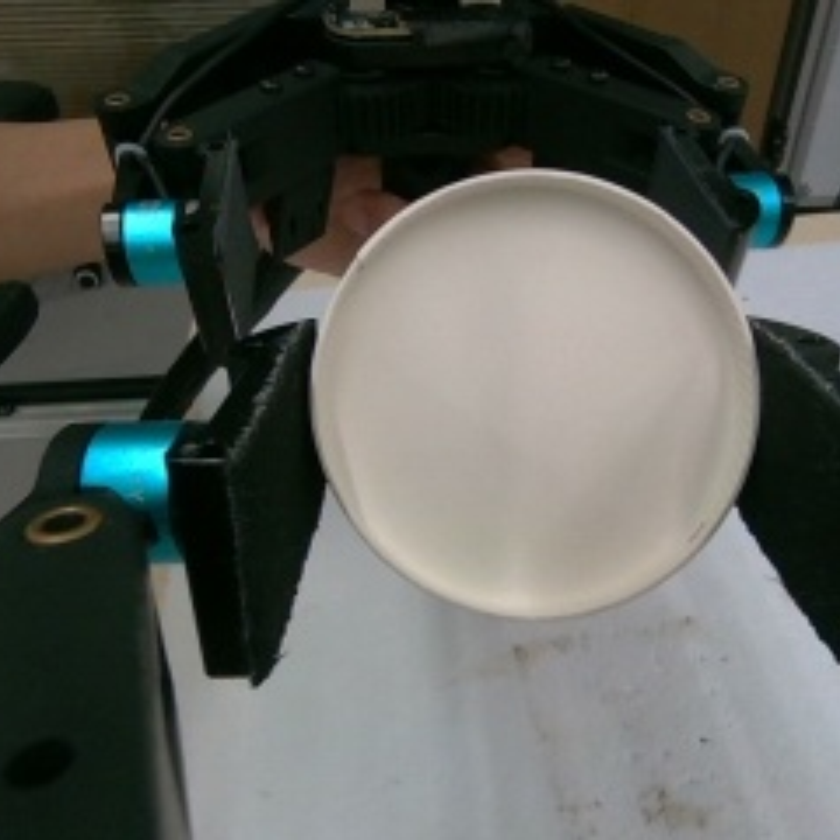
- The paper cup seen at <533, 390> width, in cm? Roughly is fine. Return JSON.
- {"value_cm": 5}
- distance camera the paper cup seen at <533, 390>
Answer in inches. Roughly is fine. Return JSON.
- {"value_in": 4}
